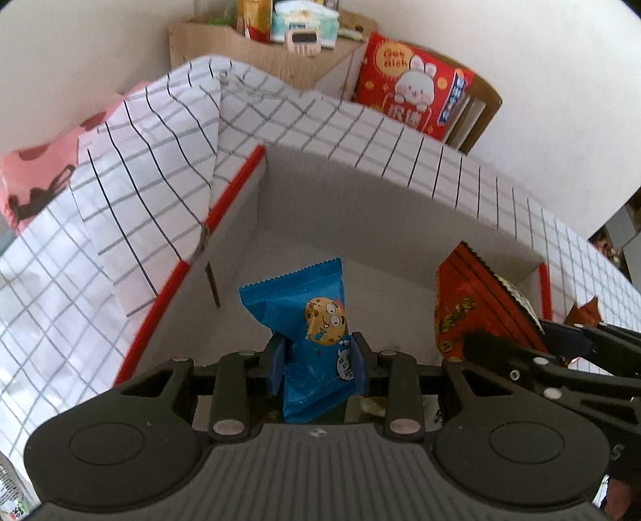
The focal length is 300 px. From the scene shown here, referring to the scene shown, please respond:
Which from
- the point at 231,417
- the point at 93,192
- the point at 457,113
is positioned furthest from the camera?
the point at 457,113

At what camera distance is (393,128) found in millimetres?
449

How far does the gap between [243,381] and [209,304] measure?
0.511ft

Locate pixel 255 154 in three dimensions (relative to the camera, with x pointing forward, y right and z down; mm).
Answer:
(214, -47, -86)

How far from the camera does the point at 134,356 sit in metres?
0.127

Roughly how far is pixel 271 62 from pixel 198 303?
1.487ft

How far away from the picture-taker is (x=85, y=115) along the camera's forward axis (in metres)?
0.357

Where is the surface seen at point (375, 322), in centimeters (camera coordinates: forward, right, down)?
(27.2, 5.4, 5.1)

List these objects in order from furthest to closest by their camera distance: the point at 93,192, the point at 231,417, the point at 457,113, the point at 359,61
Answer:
1. the point at 457,113
2. the point at 359,61
3. the point at 93,192
4. the point at 231,417

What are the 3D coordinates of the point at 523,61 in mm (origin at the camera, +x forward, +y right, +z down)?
(623, 673, -670)

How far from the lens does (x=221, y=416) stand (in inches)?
2.41

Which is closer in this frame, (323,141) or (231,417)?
(231,417)

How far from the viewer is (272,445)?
52 mm

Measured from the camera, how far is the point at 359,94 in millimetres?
826

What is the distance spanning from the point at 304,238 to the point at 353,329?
10.0 centimetres

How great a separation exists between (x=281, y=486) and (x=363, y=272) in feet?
0.860

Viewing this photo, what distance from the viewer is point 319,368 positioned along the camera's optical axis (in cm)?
13.3

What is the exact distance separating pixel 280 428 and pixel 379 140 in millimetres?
444

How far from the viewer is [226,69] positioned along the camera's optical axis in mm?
398

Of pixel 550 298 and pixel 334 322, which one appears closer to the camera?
pixel 334 322

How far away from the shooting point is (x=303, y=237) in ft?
0.962

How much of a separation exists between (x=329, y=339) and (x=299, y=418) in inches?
1.79

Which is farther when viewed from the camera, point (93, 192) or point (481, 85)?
point (481, 85)
